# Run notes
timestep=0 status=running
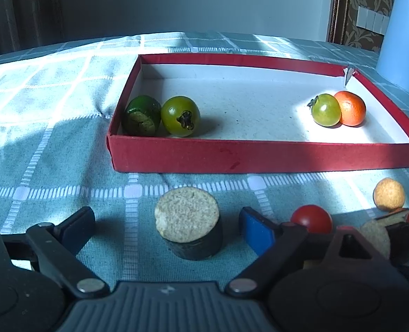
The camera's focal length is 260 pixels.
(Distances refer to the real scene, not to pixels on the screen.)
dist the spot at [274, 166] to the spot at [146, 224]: 10 centimetres.
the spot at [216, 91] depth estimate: 30 centimetres.
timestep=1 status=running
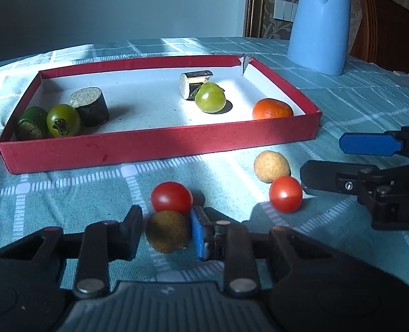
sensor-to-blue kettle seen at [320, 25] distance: 47 centimetres.
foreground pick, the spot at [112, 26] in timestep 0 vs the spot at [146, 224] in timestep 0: The spot at [146, 224] in timestep 0.
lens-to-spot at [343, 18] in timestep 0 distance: 81 centimetres.
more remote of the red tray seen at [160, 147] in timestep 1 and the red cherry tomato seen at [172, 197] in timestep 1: The red tray.
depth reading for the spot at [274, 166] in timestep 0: 19 centimetres.
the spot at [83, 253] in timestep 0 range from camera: 13 centimetres.
